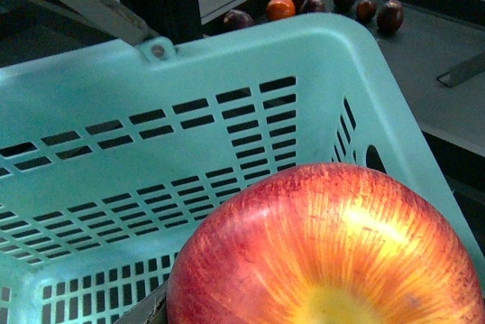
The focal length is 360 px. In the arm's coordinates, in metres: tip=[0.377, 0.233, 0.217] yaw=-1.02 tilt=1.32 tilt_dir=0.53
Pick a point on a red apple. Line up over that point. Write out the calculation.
Red apple: at (329, 300)
Spot straight below the gripper: (316, 293)
Offset right in the image ≈ -0.001 m
Offset up in the image ≈ -0.017 m
Image right, in the arm's axes = (cos(yaw), sin(yaw)) = (cos(-1.02), sin(-1.02)) = (0.523, -0.852)
Image up, in the arm's axes = (-sin(yaw), cos(yaw)) = (0.852, 0.523)
Move = offset right × image right + offset up × image up = -0.001 × (0.523, -0.852) + (-0.017) × (0.852, 0.523) = (-0.015, -0.008) m
New position = tip + move = (0.377, 0.233) + (-0.015, -0.008) = (0.362, 0.225) m
Distance to move = √((-0.015)² + (-0.008)²) = 0.017 m
Lined up before moving (within 0.02 m)? 0.017 < 0.02, so yes
